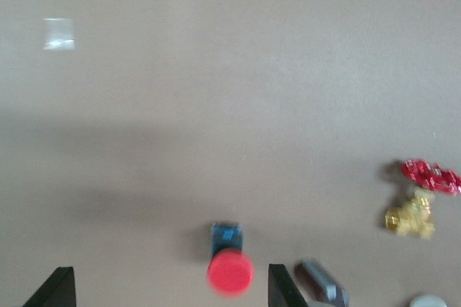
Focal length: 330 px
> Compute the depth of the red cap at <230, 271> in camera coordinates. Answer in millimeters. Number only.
269
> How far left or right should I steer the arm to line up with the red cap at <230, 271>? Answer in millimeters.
40 to the right
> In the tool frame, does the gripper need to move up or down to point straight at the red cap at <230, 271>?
down
